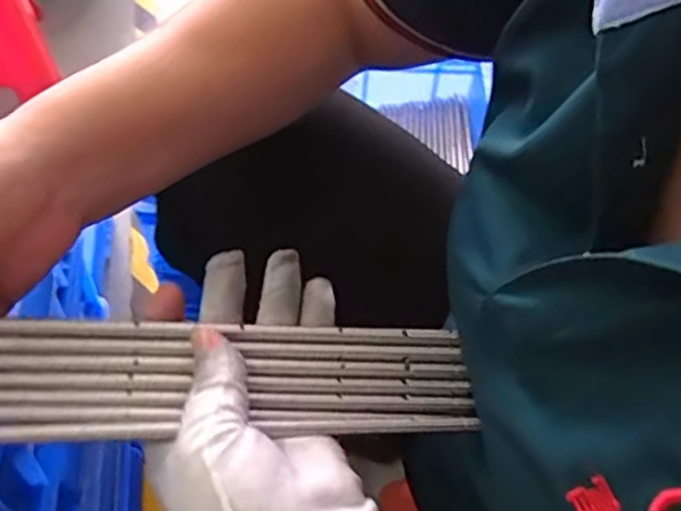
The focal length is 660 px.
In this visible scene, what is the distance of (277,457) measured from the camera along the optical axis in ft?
0.853

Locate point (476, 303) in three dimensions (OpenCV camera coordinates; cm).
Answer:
(5.4, 1.9, 26.7)

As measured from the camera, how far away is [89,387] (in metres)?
0.285

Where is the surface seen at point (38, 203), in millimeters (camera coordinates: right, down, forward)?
(-131, -23, 283)

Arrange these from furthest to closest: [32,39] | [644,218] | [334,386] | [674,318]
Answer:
[32,39] > [334,386] > [644,218] > [674,318]

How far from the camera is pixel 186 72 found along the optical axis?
0.324 meters

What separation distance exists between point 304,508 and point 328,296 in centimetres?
11.3

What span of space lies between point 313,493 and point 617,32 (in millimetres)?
189

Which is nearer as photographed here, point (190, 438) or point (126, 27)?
point (190, 438)

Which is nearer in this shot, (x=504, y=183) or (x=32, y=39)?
(x=504, y=183)

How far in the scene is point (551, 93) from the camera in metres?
0.247

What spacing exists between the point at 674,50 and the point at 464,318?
135 millimetres

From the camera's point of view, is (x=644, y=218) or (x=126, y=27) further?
(x=126, y=27)

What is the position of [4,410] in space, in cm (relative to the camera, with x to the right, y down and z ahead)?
(-14.0, 6.4, 26.9)

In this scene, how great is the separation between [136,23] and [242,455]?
122.1cm

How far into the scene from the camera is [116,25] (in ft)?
4.163

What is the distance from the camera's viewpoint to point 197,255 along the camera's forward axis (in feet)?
1.740

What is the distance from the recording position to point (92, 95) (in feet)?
0.970

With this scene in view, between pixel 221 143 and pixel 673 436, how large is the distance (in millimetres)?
257

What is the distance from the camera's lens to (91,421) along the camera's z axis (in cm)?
27.6

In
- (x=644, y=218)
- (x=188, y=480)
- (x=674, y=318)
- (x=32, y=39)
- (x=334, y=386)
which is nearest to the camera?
(x=674, y=318)

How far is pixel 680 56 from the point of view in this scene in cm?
18.0

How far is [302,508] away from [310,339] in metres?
0.089
